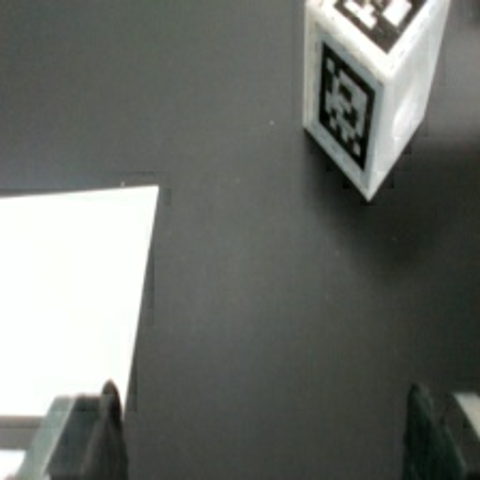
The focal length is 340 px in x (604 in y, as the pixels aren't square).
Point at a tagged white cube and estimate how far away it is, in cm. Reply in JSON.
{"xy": [371, 65], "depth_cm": 9.6}
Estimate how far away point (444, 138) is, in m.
0.121
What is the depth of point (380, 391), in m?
0.095
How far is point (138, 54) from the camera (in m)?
0.162
